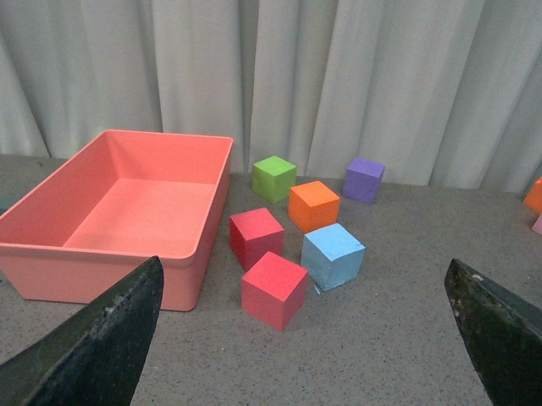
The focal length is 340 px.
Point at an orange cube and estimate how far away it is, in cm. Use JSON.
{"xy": [313, 206], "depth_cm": 53.1}
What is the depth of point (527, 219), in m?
0.645
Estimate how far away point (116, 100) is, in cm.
65.7
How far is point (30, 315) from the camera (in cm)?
40.5
